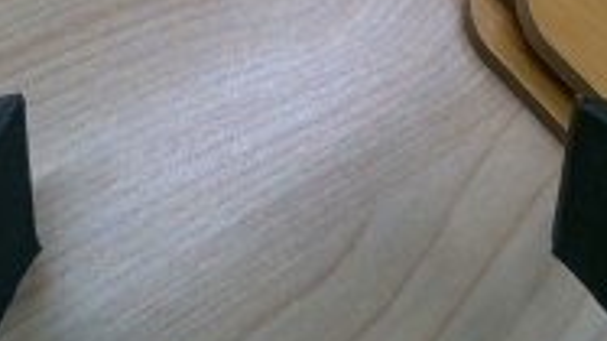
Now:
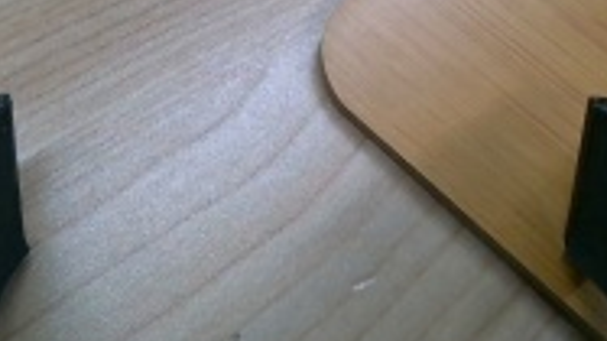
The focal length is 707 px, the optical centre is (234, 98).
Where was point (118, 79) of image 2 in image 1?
[224, 226]
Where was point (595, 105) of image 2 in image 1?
on the gripper
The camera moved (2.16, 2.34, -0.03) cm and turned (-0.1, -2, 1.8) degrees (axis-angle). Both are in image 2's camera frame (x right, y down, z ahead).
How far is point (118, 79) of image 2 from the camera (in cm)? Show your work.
In image 1: (224, 226)
Lens distortion: small
With the camera's turn undone = (224, 226) rotated by (0.1, 2, -1.8) degrees = (253, 225)
Shift in y = 225 - 79 = 146 px
Pixels from centre = 225 - 98 = 127 px
Depth = (focal length * move down - pixels from centre * move ahead) / shift = (707 * 2.34 - 127 * (-0.03)) / 146 = (1654.38 - (-3.81)) / 146 = 1658.19 / 146 = 11.4 cm
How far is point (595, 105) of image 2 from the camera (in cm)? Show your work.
In image 1: it moves with the camera, so can't triangulate
Depth: about 8.7 cm
